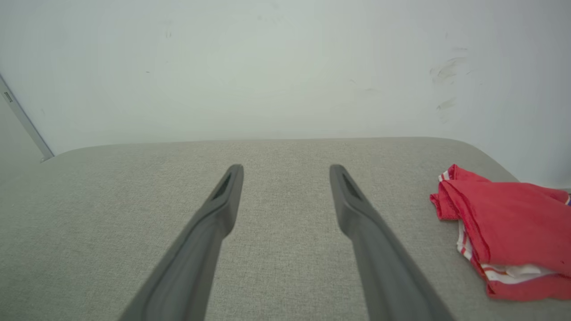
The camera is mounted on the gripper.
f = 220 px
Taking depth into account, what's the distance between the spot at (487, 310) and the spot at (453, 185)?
I get 14.6 cm.
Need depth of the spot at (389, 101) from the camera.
It's 60.7 cm away.
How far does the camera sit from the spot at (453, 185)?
The spot at (453, 185) sits about 28.4 cm away.
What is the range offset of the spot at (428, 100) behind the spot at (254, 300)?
37.3 cm, approximately.
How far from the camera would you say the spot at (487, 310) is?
The depth is 19.2 cm.
